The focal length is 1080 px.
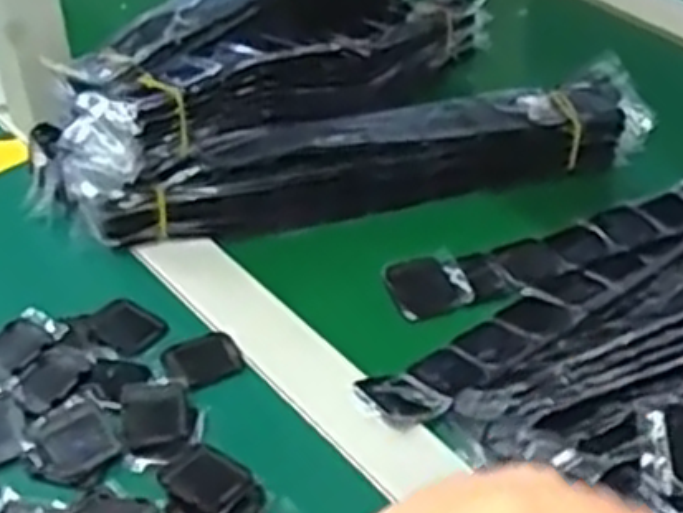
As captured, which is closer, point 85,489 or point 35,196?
point 85,489

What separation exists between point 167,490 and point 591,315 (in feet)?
0.813

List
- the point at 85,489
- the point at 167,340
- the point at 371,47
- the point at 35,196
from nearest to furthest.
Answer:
the point at 85,489 → the point at 167,340 → the point at 35,196 → the point at 371,47

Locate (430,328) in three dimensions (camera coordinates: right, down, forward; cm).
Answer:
(4.9, 4.0, 59.5)

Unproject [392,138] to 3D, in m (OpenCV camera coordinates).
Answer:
(0.030, -0.070, 0.647)

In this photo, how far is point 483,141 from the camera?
66.3 centimetres

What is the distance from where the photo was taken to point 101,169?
604mm

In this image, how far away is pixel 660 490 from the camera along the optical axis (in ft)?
1.440

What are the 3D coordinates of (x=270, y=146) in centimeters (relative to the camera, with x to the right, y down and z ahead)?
(-4.2, -6.4, 63.7)

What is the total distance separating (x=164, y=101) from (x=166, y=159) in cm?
3.6

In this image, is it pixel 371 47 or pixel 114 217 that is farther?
pixel 371 47

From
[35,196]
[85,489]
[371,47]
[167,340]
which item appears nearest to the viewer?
[85,489]

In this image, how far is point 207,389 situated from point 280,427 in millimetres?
48

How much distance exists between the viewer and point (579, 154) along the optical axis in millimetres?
689

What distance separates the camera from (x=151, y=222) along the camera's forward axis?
0.633m

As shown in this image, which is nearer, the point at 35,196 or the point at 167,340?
the point at 167,340

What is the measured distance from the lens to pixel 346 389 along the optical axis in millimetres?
542

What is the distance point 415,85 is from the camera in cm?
78.5

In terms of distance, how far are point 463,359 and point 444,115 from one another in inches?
6.63

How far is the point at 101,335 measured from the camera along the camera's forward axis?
0.581 metres

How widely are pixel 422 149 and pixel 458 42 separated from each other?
173 mm

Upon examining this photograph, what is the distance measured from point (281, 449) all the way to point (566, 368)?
142 millimetres

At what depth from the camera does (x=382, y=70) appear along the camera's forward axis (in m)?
0.751
